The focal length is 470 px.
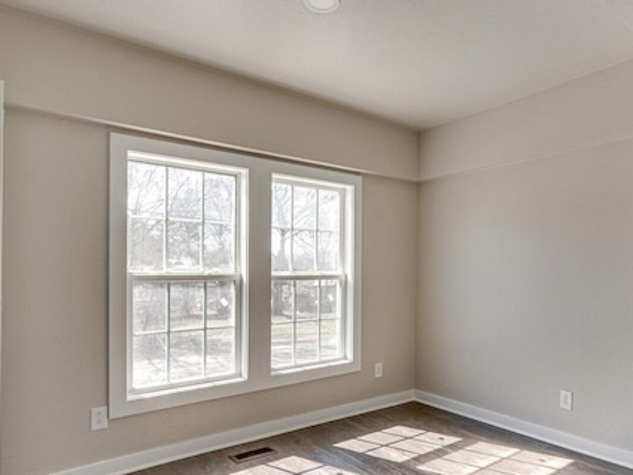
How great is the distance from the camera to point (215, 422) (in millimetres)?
3294

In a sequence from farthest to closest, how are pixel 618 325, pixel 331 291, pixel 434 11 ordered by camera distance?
pixel 331 291 > pixel 618 325 > pixel 434 11

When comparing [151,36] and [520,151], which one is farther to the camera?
[520,151]

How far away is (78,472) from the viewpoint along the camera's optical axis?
2.79 meters

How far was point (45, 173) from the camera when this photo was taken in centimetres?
281

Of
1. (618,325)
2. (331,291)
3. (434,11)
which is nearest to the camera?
(434,11)

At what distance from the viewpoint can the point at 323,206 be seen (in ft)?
13.2

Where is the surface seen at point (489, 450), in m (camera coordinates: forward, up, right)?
(3.05, -1.47, 1.19)

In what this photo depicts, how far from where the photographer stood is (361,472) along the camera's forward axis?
280 centimetres

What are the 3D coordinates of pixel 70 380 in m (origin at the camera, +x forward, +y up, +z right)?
(2.82, -0.82, -1.38)

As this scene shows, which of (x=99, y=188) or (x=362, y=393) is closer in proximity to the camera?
(x=99, y=188)

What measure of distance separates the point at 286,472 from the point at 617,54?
10.7ft

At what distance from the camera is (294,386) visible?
3.67 m

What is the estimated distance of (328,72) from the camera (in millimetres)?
3253

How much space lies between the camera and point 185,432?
10.4 feet

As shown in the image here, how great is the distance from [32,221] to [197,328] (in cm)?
115

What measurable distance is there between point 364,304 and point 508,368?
131 cm

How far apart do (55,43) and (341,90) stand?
1.77 meters

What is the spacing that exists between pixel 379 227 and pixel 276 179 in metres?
1.07

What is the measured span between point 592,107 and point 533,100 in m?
0.47

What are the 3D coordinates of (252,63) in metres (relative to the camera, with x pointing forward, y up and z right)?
(3.18, 1.12, -0.40)

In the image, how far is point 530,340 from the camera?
3.36m

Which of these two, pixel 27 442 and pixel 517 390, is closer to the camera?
pixel 27 442
